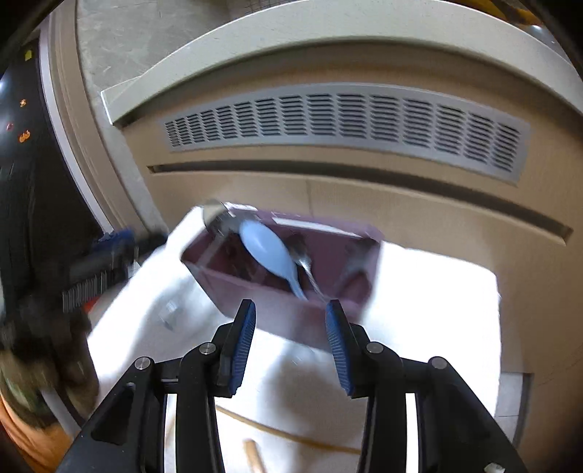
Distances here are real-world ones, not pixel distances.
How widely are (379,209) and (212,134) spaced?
0.936 feet

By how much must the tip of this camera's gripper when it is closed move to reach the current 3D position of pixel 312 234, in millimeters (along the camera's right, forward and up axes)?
(19, 86, 49)

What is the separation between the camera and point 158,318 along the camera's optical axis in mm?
281

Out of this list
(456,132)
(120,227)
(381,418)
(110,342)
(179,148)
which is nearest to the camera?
(381,418)

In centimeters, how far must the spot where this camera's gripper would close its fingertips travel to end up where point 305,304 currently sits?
3.6

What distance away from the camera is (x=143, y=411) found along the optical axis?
4.2cm

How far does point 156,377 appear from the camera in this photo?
0.203ft

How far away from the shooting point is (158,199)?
55.8cm

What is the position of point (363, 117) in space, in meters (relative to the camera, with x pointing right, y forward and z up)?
(0.082, 0.213, 0.146)

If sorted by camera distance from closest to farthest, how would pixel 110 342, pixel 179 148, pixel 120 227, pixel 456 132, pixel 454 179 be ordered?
pixel 456 132 → pixel 454 179 → pixel 110 342 → pixel 179 148 → pixel 120 227

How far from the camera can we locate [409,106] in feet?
0.59

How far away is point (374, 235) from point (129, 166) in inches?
24.64

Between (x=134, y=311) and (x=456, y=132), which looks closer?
(x=456, y=132)

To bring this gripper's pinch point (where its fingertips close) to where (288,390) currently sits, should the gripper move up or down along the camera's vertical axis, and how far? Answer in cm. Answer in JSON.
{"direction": "down", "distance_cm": 11.2}

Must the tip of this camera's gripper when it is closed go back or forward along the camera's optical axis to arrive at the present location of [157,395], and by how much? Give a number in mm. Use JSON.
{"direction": "back", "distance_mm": 73}

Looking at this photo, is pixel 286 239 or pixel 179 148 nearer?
pixel 286 239

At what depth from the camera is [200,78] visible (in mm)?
249

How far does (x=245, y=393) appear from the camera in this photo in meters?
0.20

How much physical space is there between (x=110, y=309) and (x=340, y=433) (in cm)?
41.3

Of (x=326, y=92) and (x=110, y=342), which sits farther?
(x=110, y=342)

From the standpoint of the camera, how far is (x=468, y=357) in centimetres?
17.3

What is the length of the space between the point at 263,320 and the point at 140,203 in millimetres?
551

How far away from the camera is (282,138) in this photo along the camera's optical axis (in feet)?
0.91

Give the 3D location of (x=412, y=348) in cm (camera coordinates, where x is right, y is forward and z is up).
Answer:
(13.4, 20.4, -11.2)

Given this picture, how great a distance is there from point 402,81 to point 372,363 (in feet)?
0.81

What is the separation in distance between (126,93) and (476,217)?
0.65m

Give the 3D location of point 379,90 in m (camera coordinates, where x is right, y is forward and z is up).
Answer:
(0.093, 0.181, 0.165)
